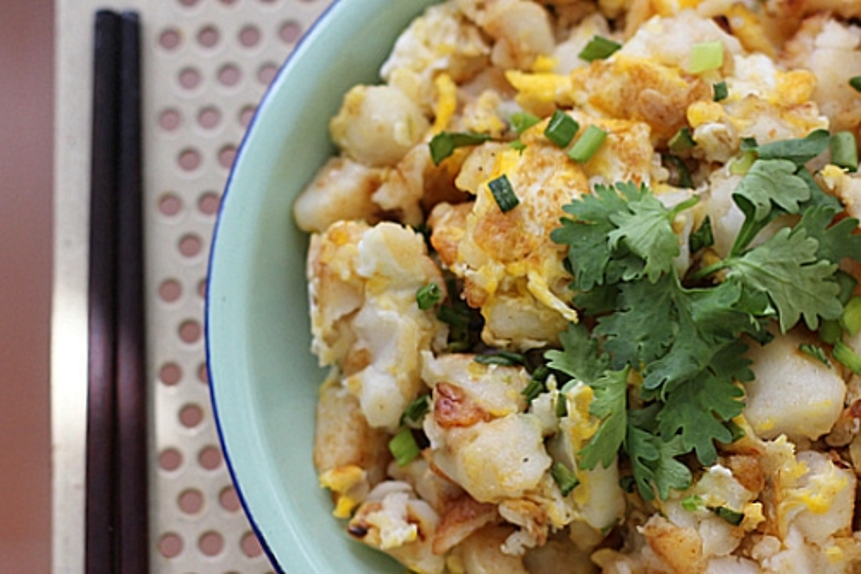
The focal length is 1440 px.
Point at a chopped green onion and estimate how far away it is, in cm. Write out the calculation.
Pixel: (453, 143)
Edges: (431, 150), (488, 135)
Size in pixels = √((488 - 431)² + (150 - 135)²) = 59 px
Real size ≈ 1.6 cm
Distance = focal length × real size / size in pixels = 1440 × 1.6 / 59 = 39.1 cm
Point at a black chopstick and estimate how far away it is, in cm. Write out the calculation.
Pixel: (100, 300)
Edges: (95, 569), (105, 16)
Size in pixels = √((105 - 95)² + (569 - 16)²) = 553 px
Real size ≈ 17.4 cm
Distance = focal length × real size / size in pixels = 1440 × 17.4 / 553 = 45.3 cm
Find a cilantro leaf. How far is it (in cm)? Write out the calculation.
Pixel: (619, 235)
Edges: (553, 240), (694, 202)
Size in pixels = √((694 - 553)² + (240 - 202)²) = 146 px
Real size ≈ 3.7 cm
Distance = focal length × real size / size in pixels = 1440 × 3.7 / 146 = 36.5 cm
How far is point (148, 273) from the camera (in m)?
0.467
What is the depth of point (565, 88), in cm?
39.8
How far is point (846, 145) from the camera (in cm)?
38.0
